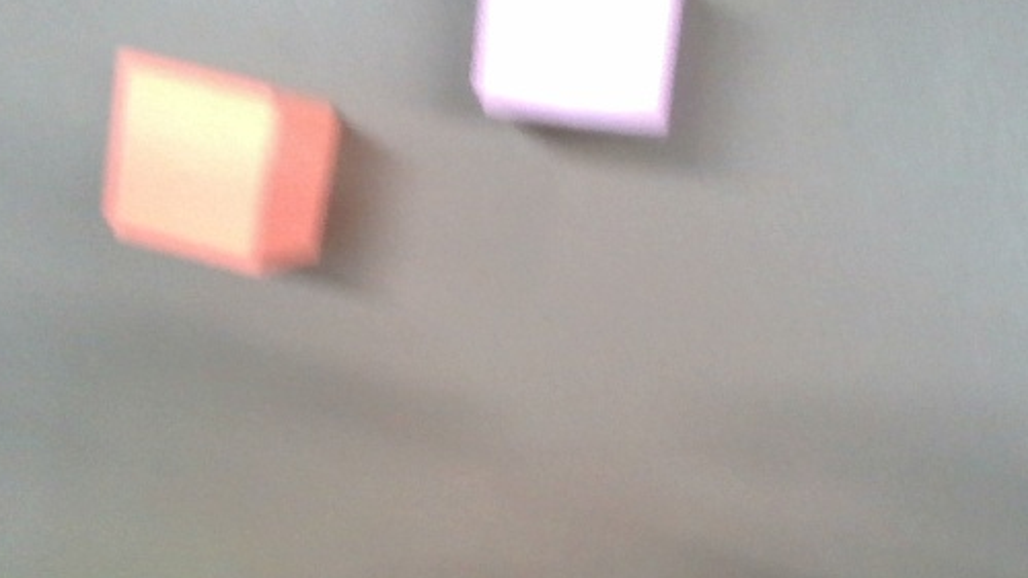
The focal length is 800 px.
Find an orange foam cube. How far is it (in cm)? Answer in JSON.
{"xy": [221, 163], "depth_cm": 28.8}
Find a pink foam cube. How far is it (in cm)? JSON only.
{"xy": [582, 19], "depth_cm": 26.1}
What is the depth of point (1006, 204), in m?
0.313
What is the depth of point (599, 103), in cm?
26.6
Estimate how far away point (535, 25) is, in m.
0.263
